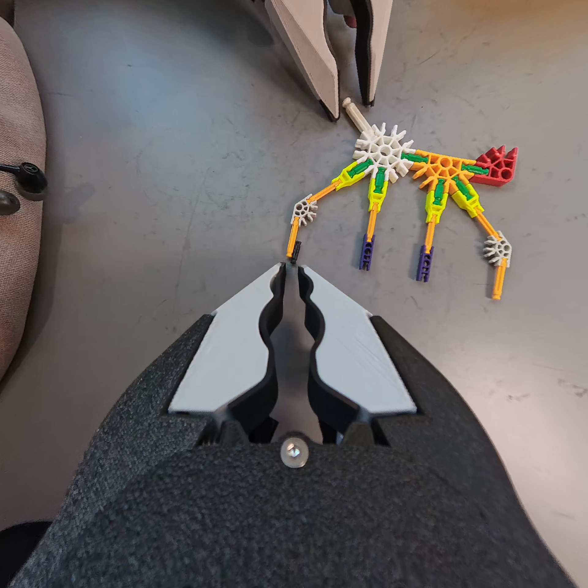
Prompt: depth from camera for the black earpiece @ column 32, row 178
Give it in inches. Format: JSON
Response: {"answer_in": 5}

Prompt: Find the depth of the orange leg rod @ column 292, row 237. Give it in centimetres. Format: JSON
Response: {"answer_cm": 15}

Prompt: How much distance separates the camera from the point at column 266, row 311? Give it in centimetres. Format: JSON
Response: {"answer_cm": 10}

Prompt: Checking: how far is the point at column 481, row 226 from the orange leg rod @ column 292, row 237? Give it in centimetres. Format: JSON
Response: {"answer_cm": 12}

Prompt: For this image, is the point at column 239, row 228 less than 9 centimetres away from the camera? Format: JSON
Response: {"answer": false}

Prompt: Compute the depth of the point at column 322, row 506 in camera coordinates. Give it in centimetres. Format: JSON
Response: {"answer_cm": 4}

